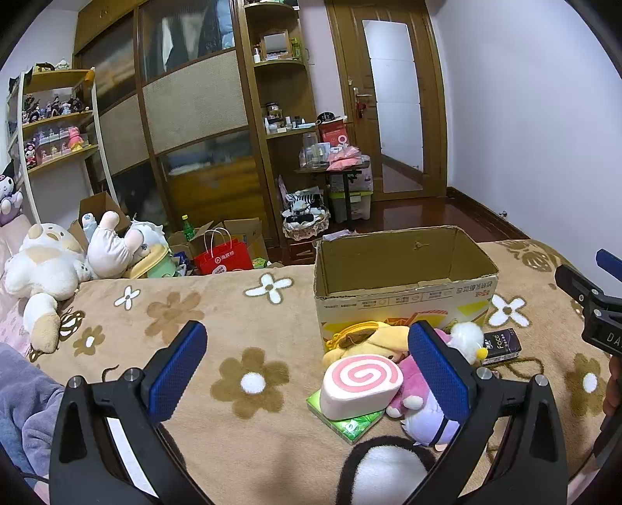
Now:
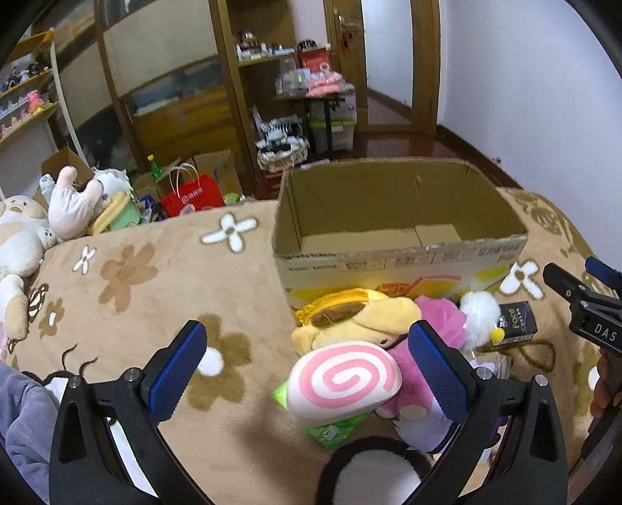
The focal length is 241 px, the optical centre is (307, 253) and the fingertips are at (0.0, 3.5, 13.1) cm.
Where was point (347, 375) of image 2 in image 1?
[364, 372]
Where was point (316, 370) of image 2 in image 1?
[342, 369]
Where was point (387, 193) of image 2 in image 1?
[393, 256]
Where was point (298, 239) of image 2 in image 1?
[326, 294]
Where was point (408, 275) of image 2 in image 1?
[406, 311]
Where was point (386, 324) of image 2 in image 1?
[392, 343]
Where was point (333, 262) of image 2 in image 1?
[354, 301]
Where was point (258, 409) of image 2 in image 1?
[293, 416]
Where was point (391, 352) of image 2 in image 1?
[396, 363]
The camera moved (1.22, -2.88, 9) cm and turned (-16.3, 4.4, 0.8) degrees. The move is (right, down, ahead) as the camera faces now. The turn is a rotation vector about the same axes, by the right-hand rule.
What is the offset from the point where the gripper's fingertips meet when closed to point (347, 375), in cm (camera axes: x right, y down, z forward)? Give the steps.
In image 1: (364, 372)
Lens distortion: large, but it has little effect on this depth
Without the rotation = (364, 372) rotated by (16.3, -4.4, -0.8) degrees = (342, 294)
Disparity in y = 294 - 375 = -81 px
Pixels from centre = 294 - 253 = 41 px
Depth = (focal length * move down - pixels from centre * move ahead) / disparity = (241 * (-2.88) - 41 * 9) / (-81) = (-694.08 - 369) / (-81) = -1063.08 / (-81) = 13.1 cm
Right of the camera ≈ 2.5 cm
Down from the camera ≈ 7.3 cm
From the fingertips = (right, down, depth) - fingertips = (2.5, 7.3, 13.1) - (0.0, 3.5, 13.1) = (2.5, 3.8, 0.0) cm
If I closed now, would that point be between the fingertips? no
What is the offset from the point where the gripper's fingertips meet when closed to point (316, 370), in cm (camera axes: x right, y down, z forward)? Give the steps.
In image 1: (342, 369)
Lens distortion: small
Without the rotation = (342, 369) rotated by (16.3, -4.4, -0.8) degrees = (322, 292)
Disparity in y = 292 - 370 = -78 px
Pixels from centre = 292 - 253 = 39 px
Depth = (focal length * move down - pixels from centre * move ahead) / disparity = (241 * (-2.88) - 39 * 9) / (-78) = (-694.08 - 351) / (-78) = -1045.08 / (-78) = 13.4 cm
Right of the camera ≈ 0.5 cm
Down from the camera ≈ 7.2 cm
From the fingertips = (right, down, depth) - fingertips = (0.5, 7.2, 13.4) - (0.0, 3.5, 13.1) = (0.5, 3.7, 0.3) cm
If I closed now, would that point be between the fingertips? no
